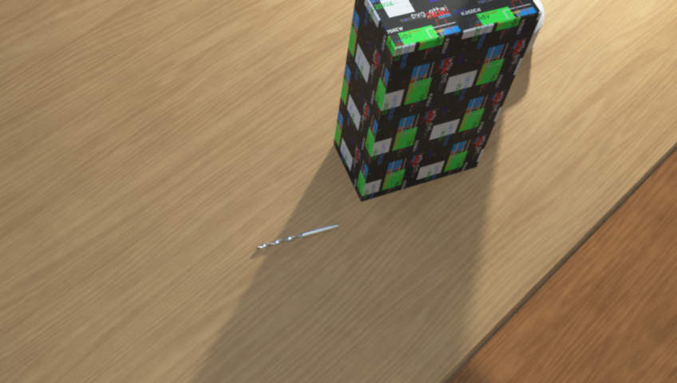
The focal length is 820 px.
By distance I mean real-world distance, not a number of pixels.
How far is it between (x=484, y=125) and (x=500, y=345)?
0.811 metres

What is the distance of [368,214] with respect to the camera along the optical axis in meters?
0.599

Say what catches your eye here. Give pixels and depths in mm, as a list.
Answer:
- box [425, 87]: 507 mm

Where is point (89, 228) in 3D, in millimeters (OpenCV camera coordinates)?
(-174, 26, 572)

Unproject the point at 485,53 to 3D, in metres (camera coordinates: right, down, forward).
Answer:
(0.090, -0.084, 0.501)

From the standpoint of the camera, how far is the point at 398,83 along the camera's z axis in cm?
49.2

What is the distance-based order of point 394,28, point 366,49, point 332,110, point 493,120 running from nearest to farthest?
point 394,28 → point 366,49 → point 493,120 → point 332,110

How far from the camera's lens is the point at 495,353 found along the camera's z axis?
1.309 m

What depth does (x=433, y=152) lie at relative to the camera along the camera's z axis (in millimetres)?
582

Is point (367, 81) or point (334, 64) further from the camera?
point (334, 64)

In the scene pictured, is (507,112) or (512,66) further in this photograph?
(507,112)

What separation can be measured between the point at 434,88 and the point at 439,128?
0.049m

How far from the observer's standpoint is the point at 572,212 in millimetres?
616

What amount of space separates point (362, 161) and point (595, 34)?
10.97 inches

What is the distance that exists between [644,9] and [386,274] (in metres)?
0.369

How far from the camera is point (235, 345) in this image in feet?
1.759

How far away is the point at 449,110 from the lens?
1.777 feet

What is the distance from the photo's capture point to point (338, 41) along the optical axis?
2.248 feet
